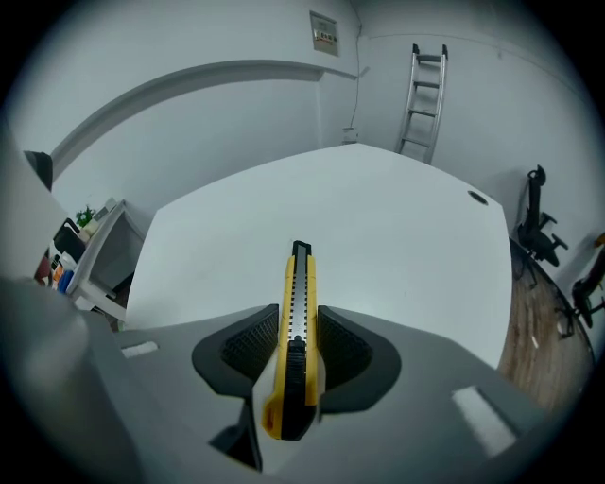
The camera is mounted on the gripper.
Operator: what is distance of the spot at pixel (416, 127) to the camera
Tell me briefly.
Robot: 1.34 m or so.
Operator: what depth is the spot at pixel (350, 131) at
Tell me briefly.
Robot: Depth: 2.03 m.
Operator: Quick check: how far is the spot at pixel (416, 127) from the spot at pixel (350, 131)? Tell me briefly.
Robot: The distance is about 1.06 m.
